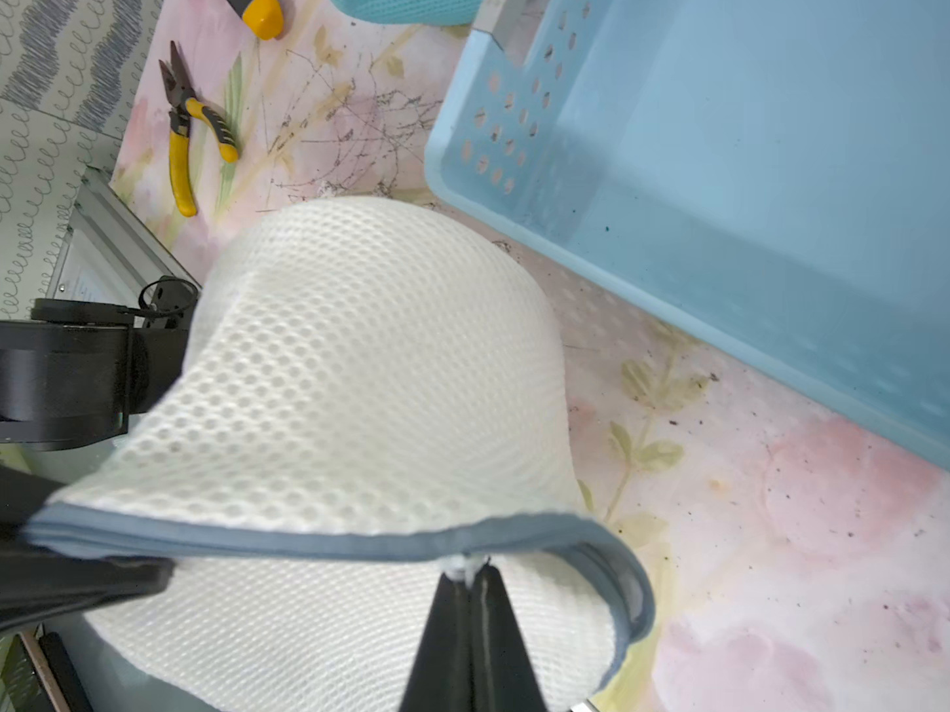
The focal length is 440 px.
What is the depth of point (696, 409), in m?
0.223
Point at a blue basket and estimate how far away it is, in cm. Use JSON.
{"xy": [796, 145], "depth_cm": 20.2}
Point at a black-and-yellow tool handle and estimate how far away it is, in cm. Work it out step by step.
Pixel: (180, 123)
Endpoints: (177, 109), (185, 215)
Apparent size = √((185 - 177)² + (215 - 109)²) = 106 px
Physical size ≈ 9.3 cm
Distance = focal length · physical size / apparent size = 440 · 9.3 / 106 = 38.6 cm
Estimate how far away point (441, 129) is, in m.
0.194
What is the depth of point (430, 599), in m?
0.128
